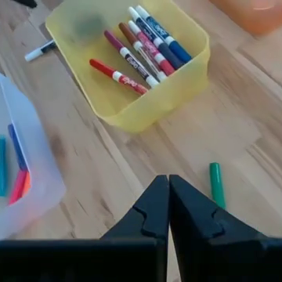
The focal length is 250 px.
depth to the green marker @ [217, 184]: 23.8 cm.
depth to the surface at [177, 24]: 28.4 cm.
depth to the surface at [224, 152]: 25.4 cm.
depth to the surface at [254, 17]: 26.0 cm.
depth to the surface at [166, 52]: 30.2 cm.
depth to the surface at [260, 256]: 3.6 cm.
